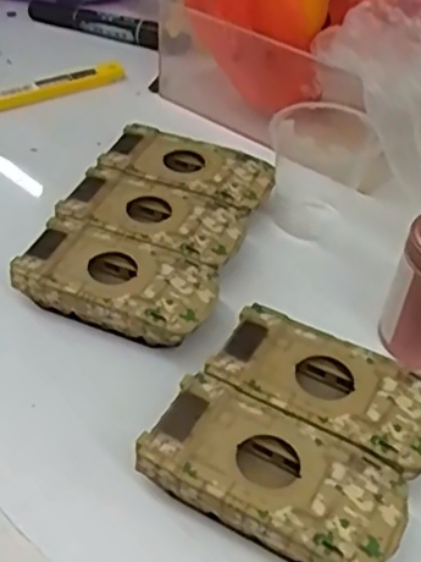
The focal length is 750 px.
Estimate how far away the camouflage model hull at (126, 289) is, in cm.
37.6
